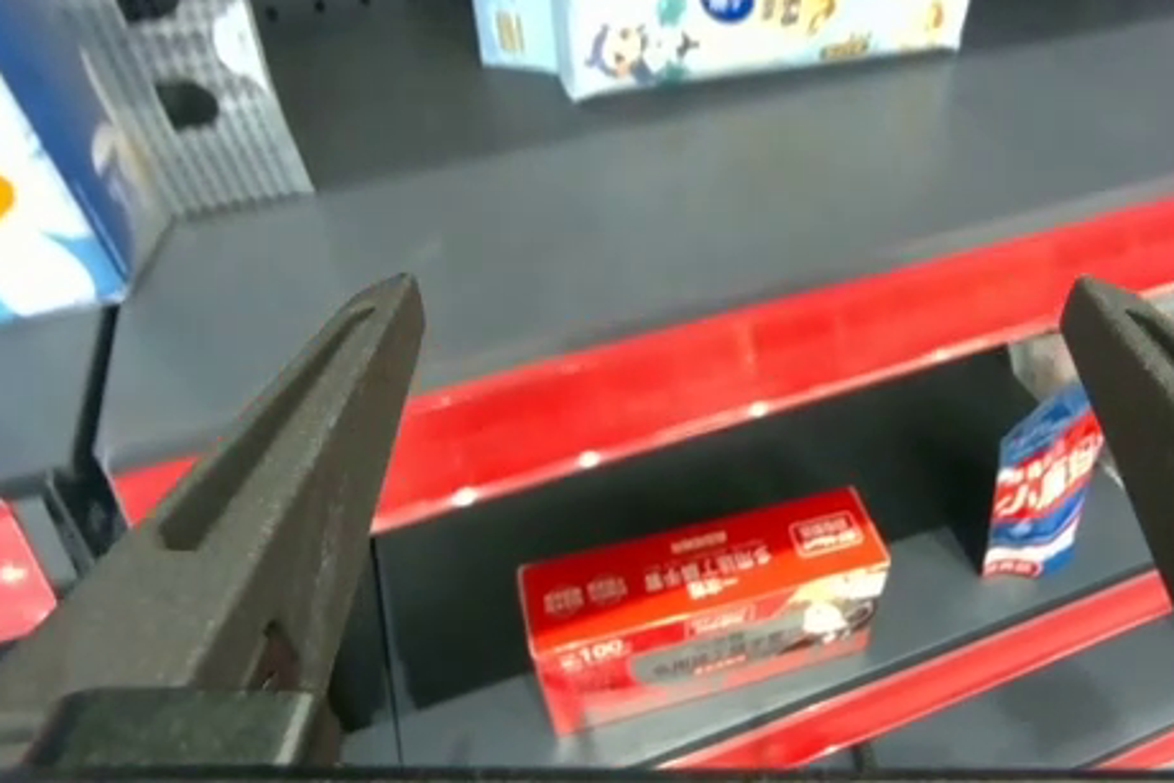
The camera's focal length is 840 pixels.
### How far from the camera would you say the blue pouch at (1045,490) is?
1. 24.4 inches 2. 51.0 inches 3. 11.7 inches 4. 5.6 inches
1

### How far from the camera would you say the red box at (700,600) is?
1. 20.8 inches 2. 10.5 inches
1

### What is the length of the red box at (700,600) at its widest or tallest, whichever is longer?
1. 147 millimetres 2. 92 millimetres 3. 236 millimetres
3

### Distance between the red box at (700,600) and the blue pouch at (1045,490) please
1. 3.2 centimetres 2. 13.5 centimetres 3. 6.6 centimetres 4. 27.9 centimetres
4

